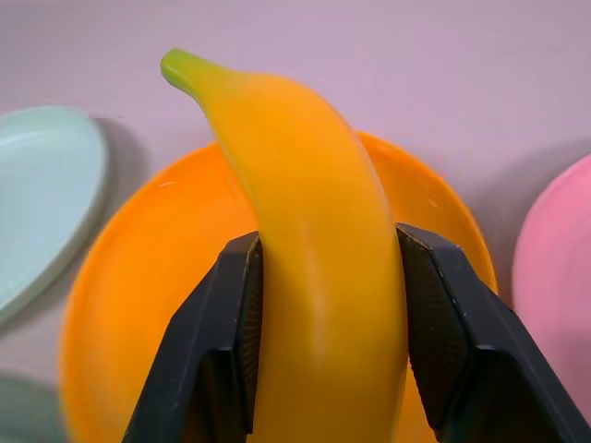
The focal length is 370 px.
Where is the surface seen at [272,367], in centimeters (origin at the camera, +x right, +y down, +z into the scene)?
(-0.4, 3.3, 8.2)

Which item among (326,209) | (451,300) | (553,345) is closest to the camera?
(451,300)

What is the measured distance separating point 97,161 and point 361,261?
9.10 inches

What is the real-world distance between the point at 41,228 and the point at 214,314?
22.5cm

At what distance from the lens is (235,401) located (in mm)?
64

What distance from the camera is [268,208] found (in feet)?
0.305

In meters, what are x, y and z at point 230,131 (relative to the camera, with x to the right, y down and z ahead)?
(-0.017, -0.026, 0.104)

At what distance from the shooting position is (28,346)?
18.9cm

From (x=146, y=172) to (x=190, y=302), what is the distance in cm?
19.6

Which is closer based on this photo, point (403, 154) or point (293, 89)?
point (293, 89)

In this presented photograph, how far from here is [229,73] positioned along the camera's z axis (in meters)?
0.114

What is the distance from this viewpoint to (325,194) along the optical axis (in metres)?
0.089

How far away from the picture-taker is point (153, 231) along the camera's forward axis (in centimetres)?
20.1

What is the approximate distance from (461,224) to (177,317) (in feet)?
0.435

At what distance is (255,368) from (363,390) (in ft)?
0.078

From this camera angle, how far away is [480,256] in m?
0.148

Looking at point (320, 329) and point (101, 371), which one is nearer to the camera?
point (320, 329)

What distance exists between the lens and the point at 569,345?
14.2cm

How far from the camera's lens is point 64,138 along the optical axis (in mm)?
277

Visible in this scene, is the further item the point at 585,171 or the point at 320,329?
the point at 585,171

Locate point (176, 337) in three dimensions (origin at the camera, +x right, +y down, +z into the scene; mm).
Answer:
(-20, 20, 62)

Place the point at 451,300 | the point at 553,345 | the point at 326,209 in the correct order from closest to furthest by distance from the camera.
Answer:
the point at 451,300 < the point at 326,209 < the point at 553,345

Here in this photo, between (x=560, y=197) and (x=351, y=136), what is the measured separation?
4.86 inches
